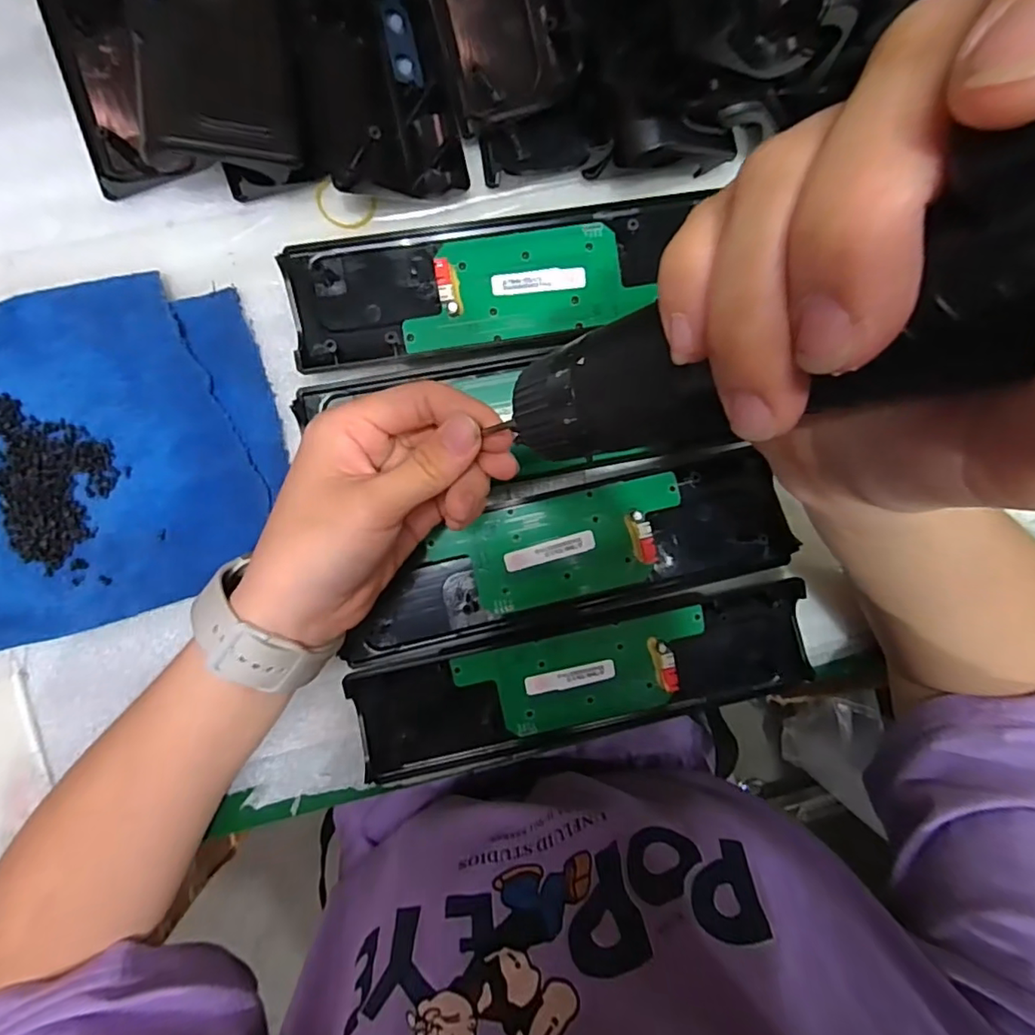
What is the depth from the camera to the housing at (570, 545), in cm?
30.9
